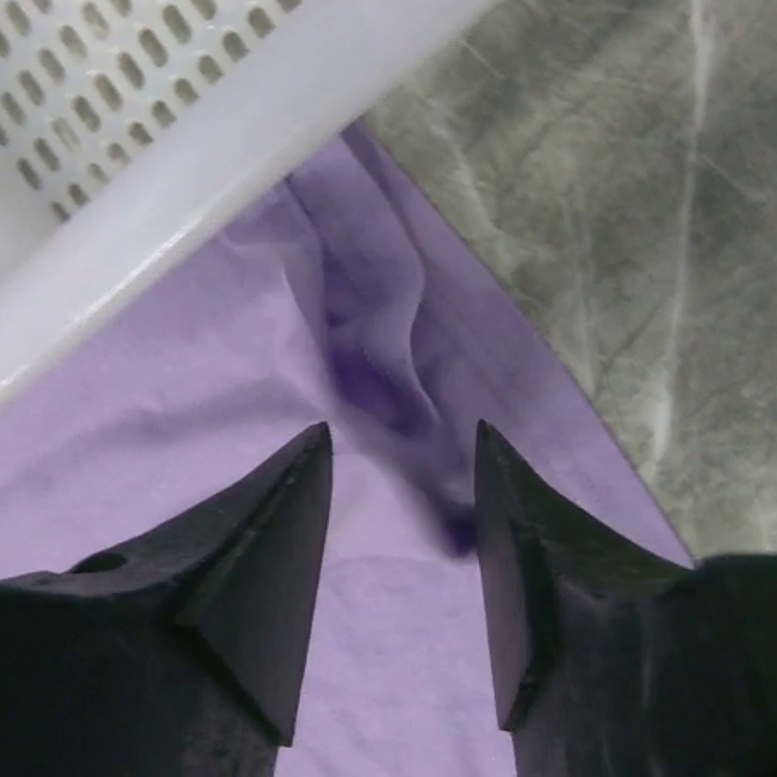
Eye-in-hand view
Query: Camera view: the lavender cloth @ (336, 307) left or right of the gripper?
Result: left
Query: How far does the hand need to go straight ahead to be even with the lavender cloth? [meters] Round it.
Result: about 0.06 m
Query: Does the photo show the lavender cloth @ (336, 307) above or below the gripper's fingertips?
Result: above
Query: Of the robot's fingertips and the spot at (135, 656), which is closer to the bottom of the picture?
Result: the spot at (135, 656)
